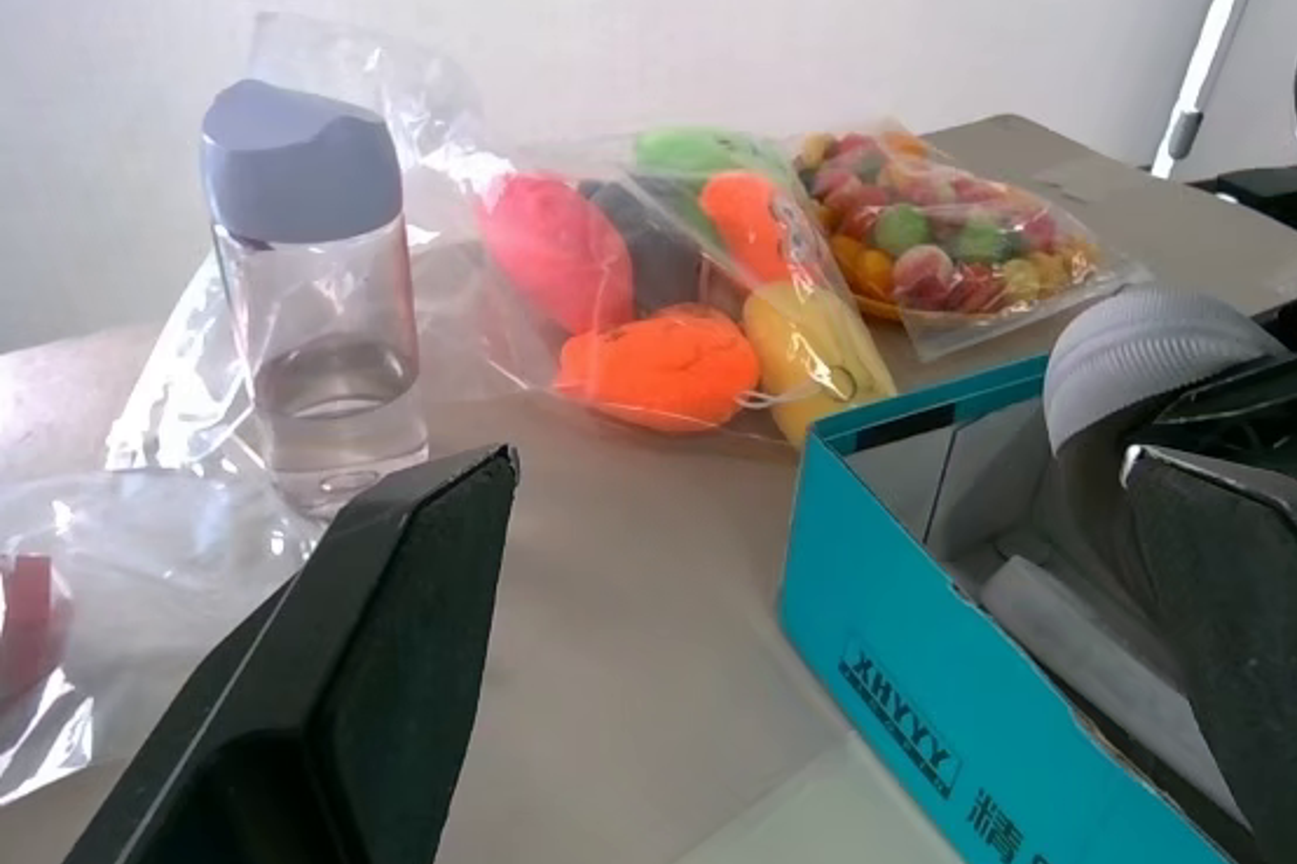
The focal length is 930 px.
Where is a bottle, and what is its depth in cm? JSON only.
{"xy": [298, 167], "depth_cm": 24.5}
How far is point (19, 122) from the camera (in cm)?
42.6
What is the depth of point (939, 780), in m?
0.26
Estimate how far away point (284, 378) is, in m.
0.27
